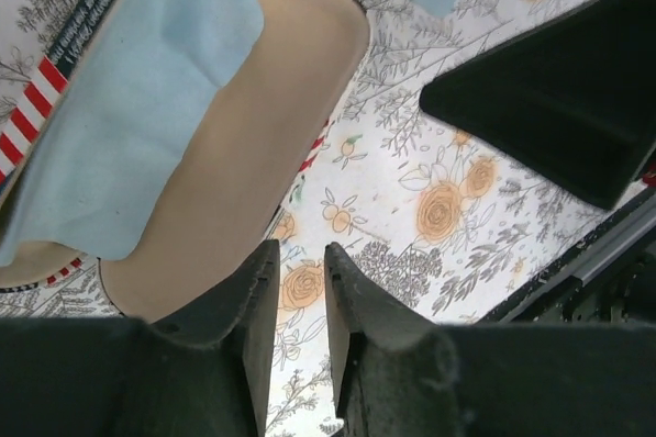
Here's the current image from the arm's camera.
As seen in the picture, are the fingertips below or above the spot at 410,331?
above
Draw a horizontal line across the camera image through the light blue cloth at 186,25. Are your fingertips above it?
no
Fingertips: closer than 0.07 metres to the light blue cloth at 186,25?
no
